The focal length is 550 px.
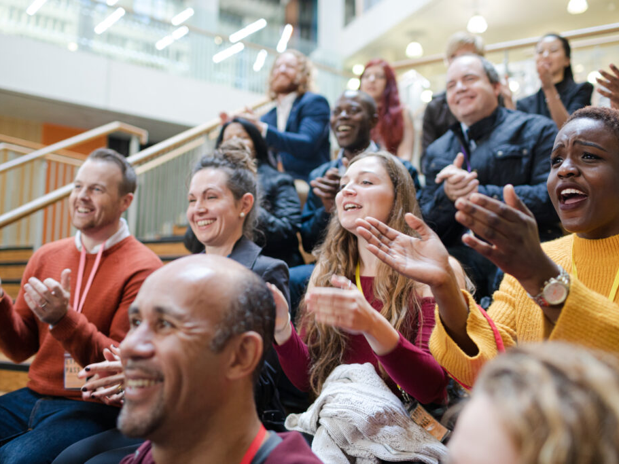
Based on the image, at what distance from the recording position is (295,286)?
9.29ft

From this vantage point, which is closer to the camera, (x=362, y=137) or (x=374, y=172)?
(x=374, y=172)

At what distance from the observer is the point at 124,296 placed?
2.42 metres

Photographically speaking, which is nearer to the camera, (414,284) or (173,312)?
(173,312)

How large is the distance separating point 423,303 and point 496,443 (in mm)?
1308

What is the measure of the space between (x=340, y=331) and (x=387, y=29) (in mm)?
9785

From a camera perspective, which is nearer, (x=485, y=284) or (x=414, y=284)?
(x=414, y=284)

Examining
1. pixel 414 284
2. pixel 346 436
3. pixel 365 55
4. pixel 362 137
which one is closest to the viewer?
pixel 346 436

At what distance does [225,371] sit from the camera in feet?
4.03

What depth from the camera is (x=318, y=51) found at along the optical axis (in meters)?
12.2

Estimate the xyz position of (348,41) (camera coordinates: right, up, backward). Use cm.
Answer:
(86, 423, -1207)

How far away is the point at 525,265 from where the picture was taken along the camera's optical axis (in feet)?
3.77

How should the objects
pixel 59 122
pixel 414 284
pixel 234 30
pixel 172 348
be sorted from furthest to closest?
pixel 234 30 > pixel 59 122 > pixel 414 284 > pixel 172 348

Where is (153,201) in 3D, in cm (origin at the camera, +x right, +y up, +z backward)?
(-172, 34, -604)

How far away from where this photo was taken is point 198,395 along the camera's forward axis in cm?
119

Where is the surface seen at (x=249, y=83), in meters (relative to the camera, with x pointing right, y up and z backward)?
(-1.14, 2.83, -10.45)

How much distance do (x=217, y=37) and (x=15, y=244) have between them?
206 inches

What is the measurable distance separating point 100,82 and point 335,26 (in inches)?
238

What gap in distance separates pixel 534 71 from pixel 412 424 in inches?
194

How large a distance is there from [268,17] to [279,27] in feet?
1.92

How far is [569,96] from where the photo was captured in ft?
11.3

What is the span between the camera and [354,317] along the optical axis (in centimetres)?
143

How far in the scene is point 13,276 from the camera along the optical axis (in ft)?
17.1
